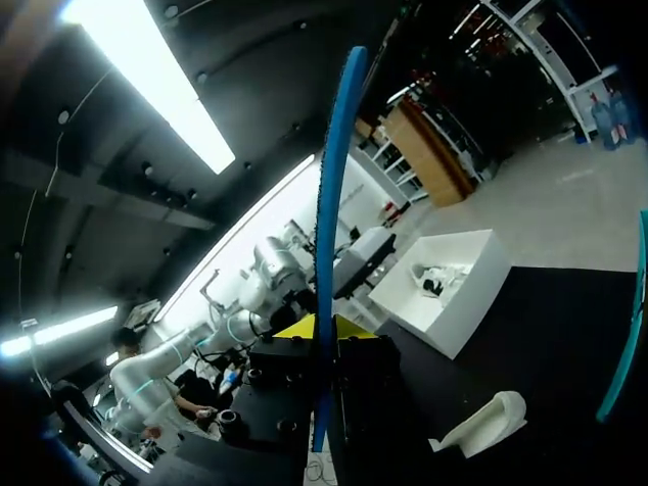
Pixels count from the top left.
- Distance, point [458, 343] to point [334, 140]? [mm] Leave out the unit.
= 517
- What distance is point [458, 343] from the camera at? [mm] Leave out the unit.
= 390
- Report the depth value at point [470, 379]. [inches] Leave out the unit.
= 12.0
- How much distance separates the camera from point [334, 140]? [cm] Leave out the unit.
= 7.4
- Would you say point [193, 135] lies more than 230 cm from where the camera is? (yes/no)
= no
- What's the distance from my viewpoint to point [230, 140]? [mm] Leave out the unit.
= 3241
